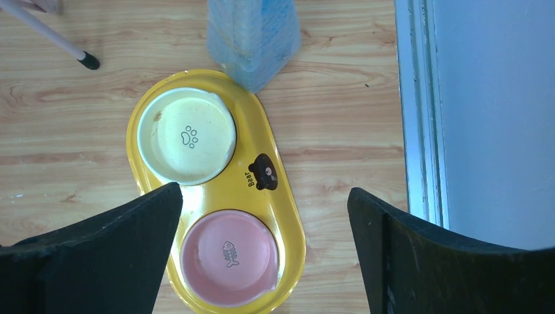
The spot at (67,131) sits 41.9 centimeters from the camera.
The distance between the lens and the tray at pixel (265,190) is 37.5 centimeters.
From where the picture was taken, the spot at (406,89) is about 42.7 centimeters away.
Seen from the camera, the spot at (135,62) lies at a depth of 42.4 centimeters.
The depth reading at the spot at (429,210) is 42.8 centimeters.
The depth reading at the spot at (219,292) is 38.1 centimeters.
